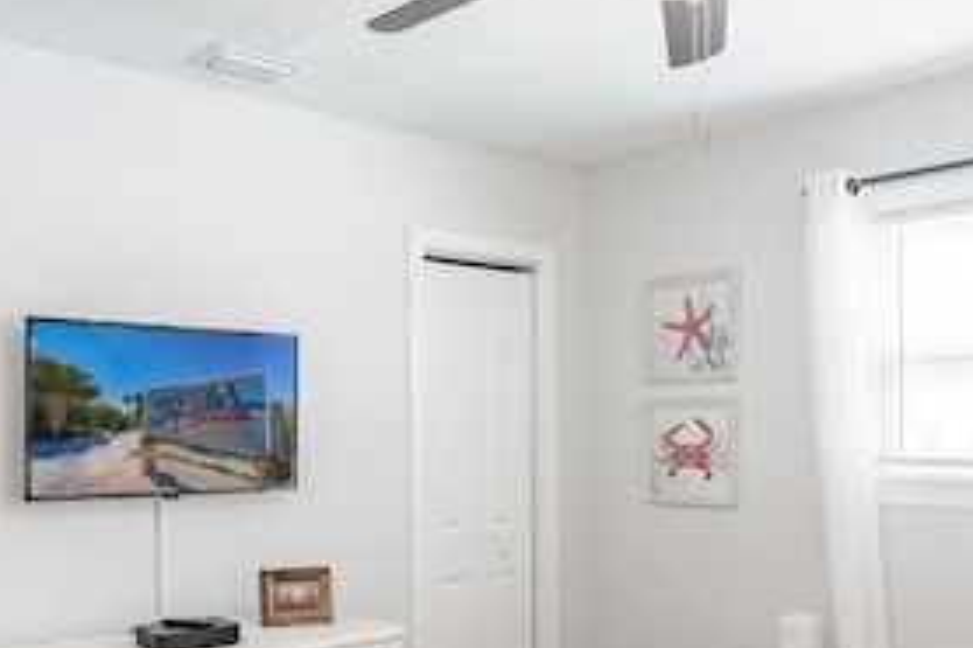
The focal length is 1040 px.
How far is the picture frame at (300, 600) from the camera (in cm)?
326.2
